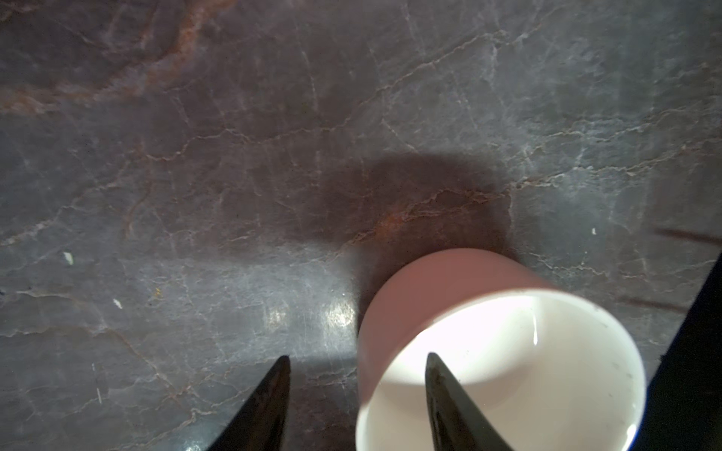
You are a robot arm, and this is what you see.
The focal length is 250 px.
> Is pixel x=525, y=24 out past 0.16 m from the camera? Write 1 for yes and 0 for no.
0
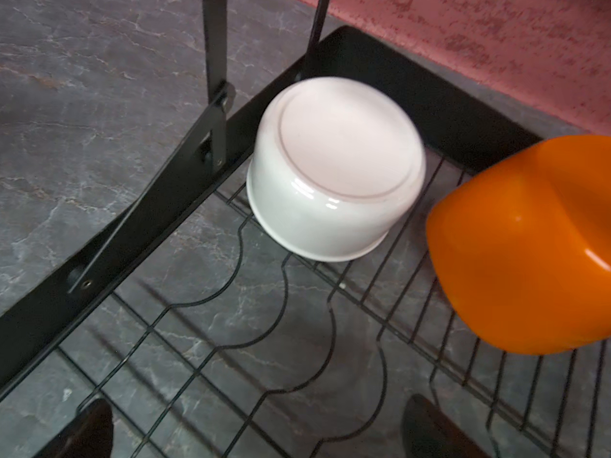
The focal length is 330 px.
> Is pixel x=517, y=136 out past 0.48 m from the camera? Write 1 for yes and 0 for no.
0
